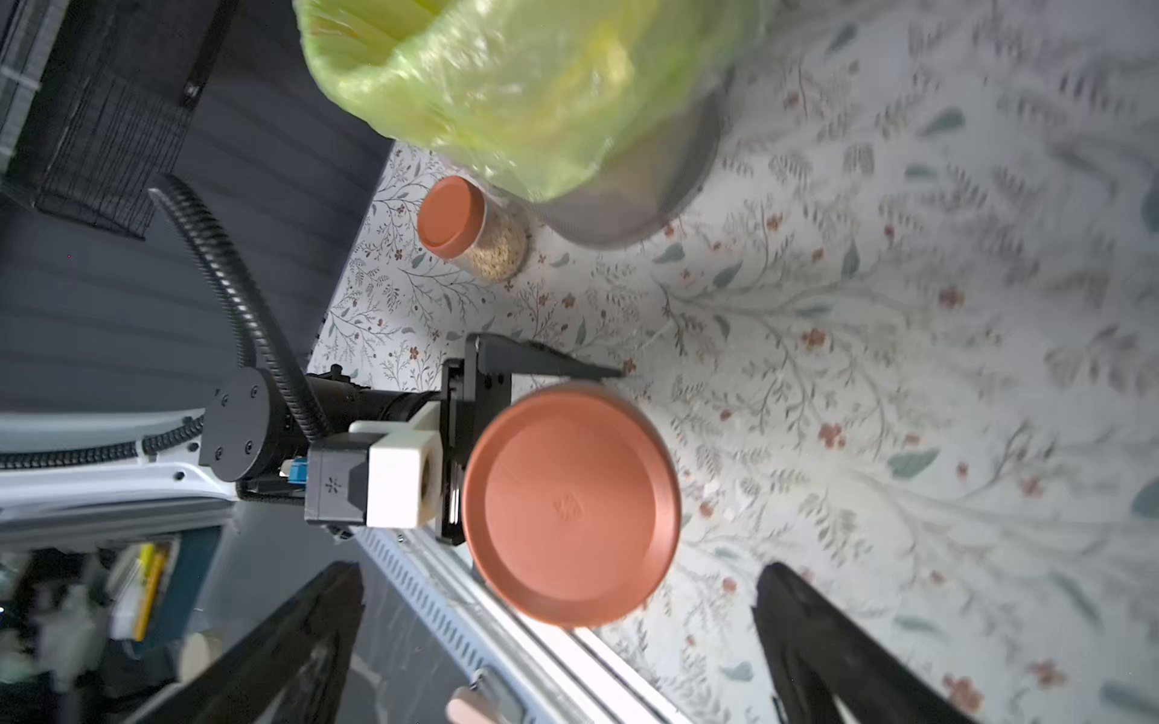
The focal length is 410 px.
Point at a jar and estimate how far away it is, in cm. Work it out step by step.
Position in the image: (468, 230)
Opposite edges: (454, 264), (490, 200)
Apparent span = sqrt((490 - 454)^2 + (264 - 200)^2) = 73 px
Physical span: about 7.7 cm
Distance from the camera = focal length * physical span / apparent span = 410 * 7.7 / 73 = 43.2 cm
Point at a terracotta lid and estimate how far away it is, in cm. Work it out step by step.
Position in the image: (569, 486)
Opposite edges: (468, 542), (674, 473)
Apparent span = sqrt((674 - 468)^2 + (542 - 473)^2) = 217 px
Physical span: about 8.1 cm
Distance from the camera = focal length * physical span / apparent span = 410 * 8.1 / 217 = 15.3 cm
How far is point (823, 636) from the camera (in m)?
0.075
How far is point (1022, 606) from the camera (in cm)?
26.0
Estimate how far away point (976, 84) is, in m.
0.319
